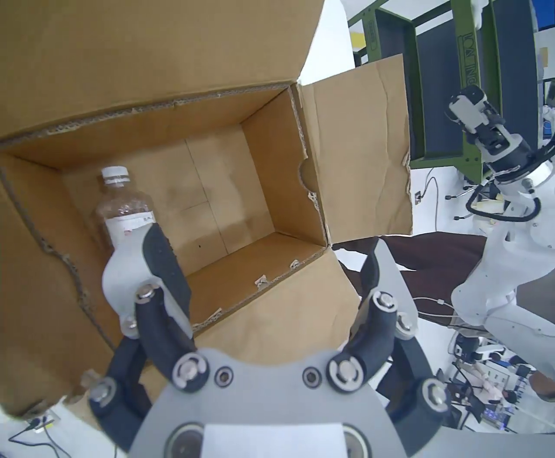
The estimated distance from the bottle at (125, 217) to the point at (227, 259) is 180 mm.
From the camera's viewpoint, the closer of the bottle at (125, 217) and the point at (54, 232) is the point at (54, 232).
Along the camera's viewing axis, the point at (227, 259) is 388 mm out.
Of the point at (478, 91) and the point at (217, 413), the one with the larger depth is the point at (478, 91).
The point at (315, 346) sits 279 mm from the camera.
